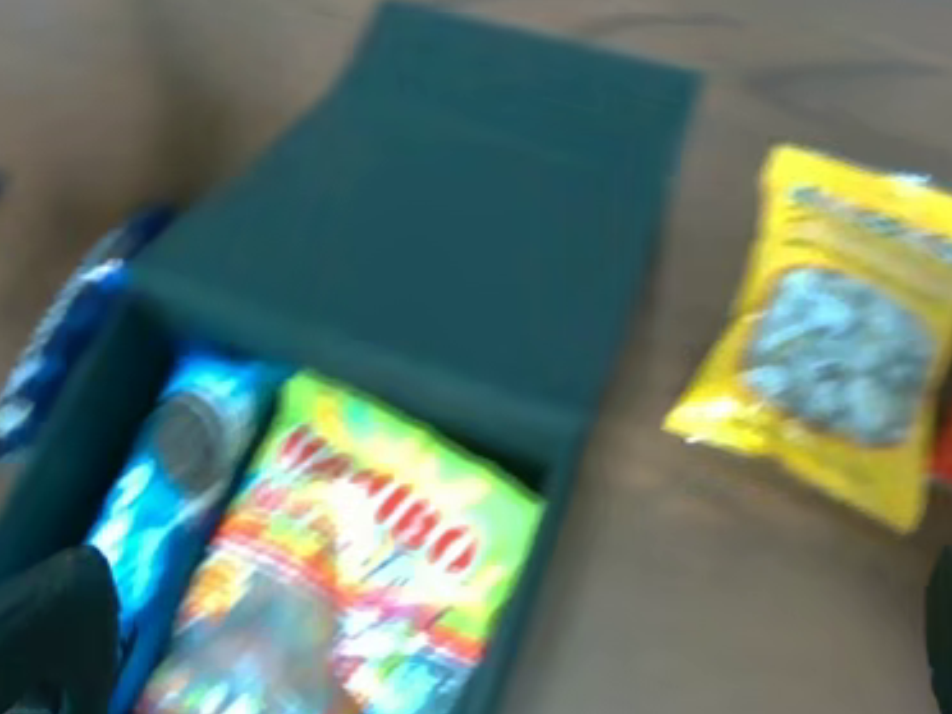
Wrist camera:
Suppose two grippers wait at opposite side edges of the image. Which one, right or left, has the longer reach to the yellow snack packet near (850, 336)? Answer: Left.
To slide the yellow snack packet near (850, 336) toward the centre of the photo, which side of it should you push on, left or right? Answer: Right.
